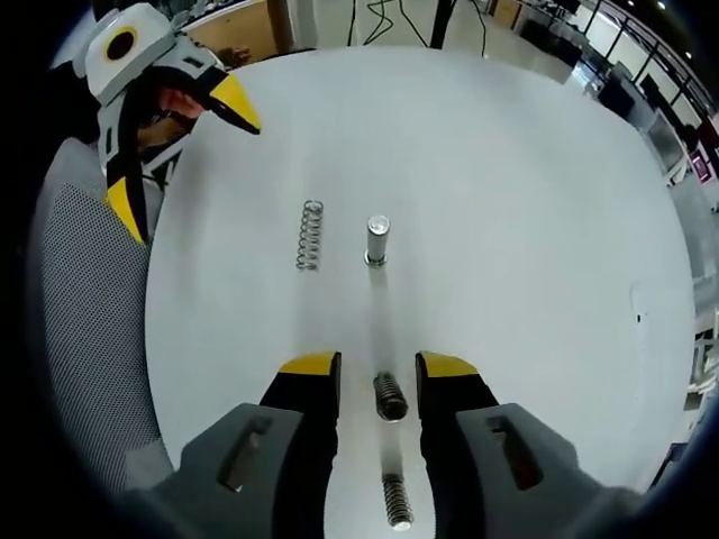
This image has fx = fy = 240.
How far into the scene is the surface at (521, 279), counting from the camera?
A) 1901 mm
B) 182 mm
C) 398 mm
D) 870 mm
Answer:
B
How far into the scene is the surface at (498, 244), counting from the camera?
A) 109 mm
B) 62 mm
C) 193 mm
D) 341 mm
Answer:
C
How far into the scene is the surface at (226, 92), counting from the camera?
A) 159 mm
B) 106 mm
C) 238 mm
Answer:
B
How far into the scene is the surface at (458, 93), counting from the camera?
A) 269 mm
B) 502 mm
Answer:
A
